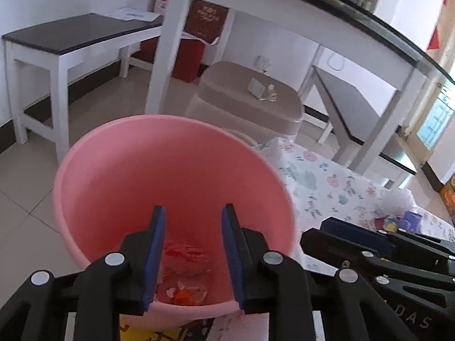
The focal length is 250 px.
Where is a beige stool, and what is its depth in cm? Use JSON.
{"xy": [222, 101], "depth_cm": 55.3}
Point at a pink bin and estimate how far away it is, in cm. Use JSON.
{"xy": [136, 164], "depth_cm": 29.9}
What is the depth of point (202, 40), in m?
1.518
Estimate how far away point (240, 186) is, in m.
0.289
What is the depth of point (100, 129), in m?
0.247
